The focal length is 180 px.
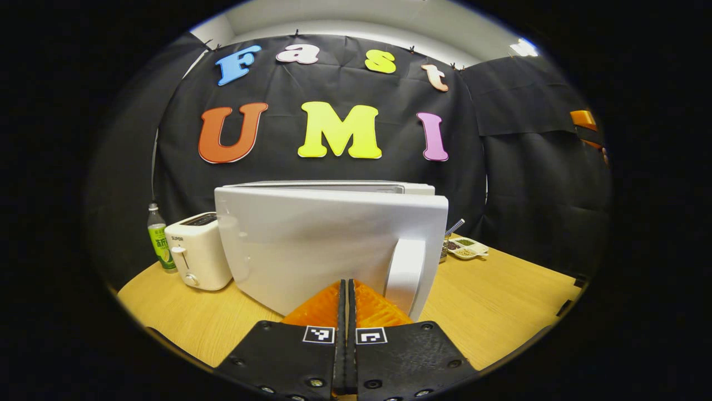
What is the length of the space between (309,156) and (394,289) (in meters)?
0.682

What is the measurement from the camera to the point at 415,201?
132 millimetres

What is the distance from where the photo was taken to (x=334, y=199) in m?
0.151

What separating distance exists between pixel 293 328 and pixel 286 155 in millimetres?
712

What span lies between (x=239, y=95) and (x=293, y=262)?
872 millimetres

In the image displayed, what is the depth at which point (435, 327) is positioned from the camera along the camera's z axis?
0.205ft

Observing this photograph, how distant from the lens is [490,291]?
0.282m

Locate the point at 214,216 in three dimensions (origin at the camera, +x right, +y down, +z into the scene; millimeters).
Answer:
(-356, 40, 350)

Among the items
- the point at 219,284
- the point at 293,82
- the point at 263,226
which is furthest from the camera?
the point at 293,82

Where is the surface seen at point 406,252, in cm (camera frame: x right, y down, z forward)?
(4.0, 4.3, 12.7)

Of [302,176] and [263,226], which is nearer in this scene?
[263,226]

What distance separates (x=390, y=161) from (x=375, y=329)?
794 mm

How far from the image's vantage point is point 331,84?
67.5 cm

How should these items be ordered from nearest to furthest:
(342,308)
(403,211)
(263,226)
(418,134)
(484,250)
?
(342,308) → (403,211) → (263,226) → (484,250) → (418,134)

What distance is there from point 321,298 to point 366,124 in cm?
80.7

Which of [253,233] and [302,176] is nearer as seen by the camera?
[253,233]

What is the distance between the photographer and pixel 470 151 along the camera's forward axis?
0.893 metres

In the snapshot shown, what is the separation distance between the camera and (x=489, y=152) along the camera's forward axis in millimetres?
865

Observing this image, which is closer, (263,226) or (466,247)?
(263,226)

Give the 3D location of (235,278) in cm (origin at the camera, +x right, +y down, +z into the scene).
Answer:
(-23.2, 16.7, 26.1)

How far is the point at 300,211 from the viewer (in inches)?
6.45

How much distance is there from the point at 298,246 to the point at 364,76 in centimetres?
97.3

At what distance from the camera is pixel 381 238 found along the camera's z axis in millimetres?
143
